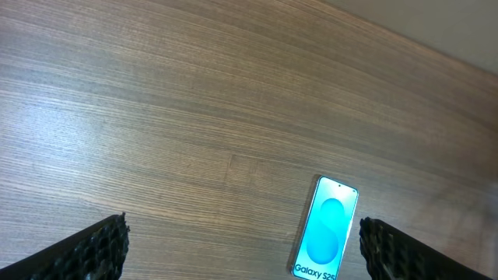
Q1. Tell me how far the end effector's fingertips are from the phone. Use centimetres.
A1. 30.6 centimetres

